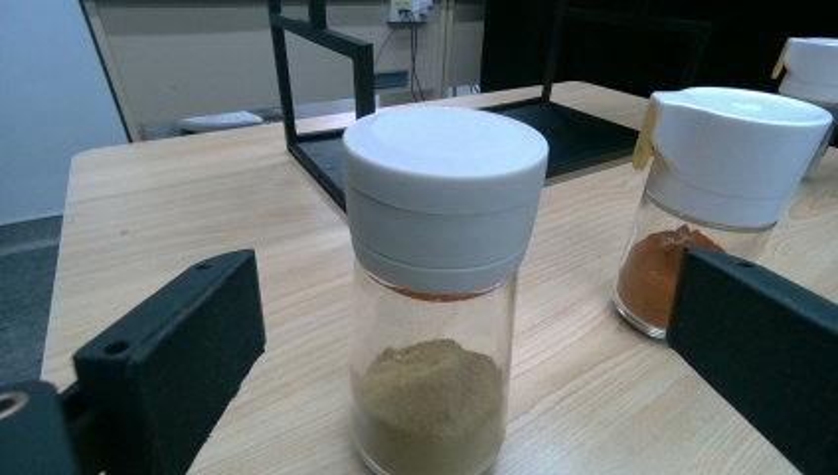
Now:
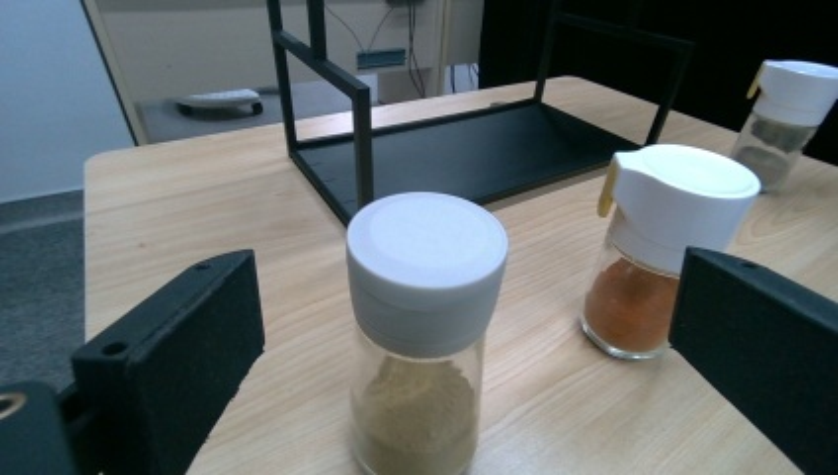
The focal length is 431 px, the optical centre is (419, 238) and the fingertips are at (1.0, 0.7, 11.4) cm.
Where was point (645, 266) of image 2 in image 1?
[692, 221]
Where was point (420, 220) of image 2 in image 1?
[437, 125]
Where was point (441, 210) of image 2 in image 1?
[461, 118]
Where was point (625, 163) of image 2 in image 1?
[666, 100]
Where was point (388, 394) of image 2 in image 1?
[396, 373]
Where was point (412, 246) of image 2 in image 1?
[426, 142]
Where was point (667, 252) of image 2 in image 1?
[718, 199]
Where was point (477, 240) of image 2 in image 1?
[506, 140]
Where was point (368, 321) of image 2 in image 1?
[372, 247]
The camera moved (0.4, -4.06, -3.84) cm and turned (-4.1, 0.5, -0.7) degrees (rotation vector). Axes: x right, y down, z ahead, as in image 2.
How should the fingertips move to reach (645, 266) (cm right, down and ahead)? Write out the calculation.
Same point in image 1: (692, 221)
Lens distortion: small
With the camera's turn undone = (692, 221) rotated by (4.1, -0.5, 0.7) degrees = (689, 193)
Shift in y = 193 − 266 = -73 px
Pixels from centre = 193 − 238 = -45 px
Depth = (focal length × move down − pixels from centre × move ahead) / shift = (431 × (-4.06) − (-45) × (-3.84)) / (-73) = (-1749.86 − 172.8) / (-73) = -1922.66 / (-73) = 26.3 cm
Right of the camera = (x − centre x) × depth / focal length = (645 − 419) × 26.3 / 431 = 13.8 cm
Down from the camera = (y − centre y) × depth / focal length = (266 − 238) × 26.3 / 431 = 1.7 cm
Offset = (right, down, depth) − fingertips = (13.8, 1.7, 26.3) − (1.0, 0.7, 11.4) = (12.8, 1.0, 14.9) cm
Would closing now pinch that exact spot? no
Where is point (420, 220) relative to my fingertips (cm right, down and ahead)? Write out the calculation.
Same point in image 1: (437, 125)
Lens distortion: small
With the camera's turn undone = (437, 125) rotated by (4.1, -0.5, 0.7) degrees = (435, 92)
Shift in y = 92 − 220 = -128 px
Pixels from centre = 92 − 238 = -146 px
Depth = (focal length × move down − pixels from centre × move ahead) / shift = (431 × (-4.06) − (-146) × (-3.84)) / (-128) = (-1749.86 − 560.64) / (-128) = -2310.5 / (-128) = 18.1 cm
Right of the camera = (x − centre x) × depth / focal length = (420 − 419) × 18.1 / 431 = 0.0 cm
Down from the camera = (y − centre y) × depth / focal length = (220 − 238) × 18.1 / 431 = -0.8 cm
Offset = (right, down, depth) − fingertips = (0.0, -0.8, 18.1) − (1.0, 0.7, 11.4) = (-1.0, -1.5, 6.7) cm
Would closing now pinch that exact spot? no
